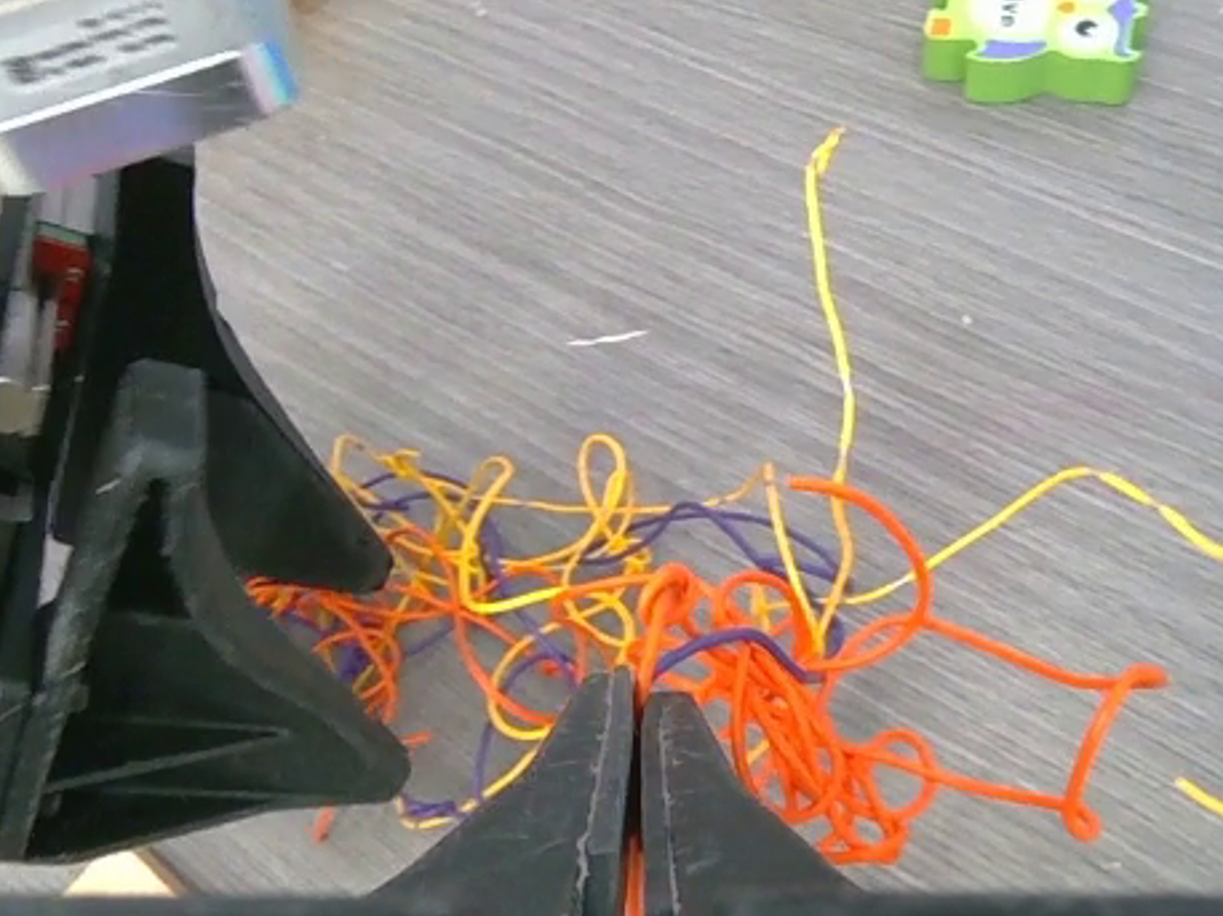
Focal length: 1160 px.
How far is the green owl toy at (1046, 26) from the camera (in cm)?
37.1
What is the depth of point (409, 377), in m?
0.38
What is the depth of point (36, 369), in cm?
16.2
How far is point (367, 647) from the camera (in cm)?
33.6
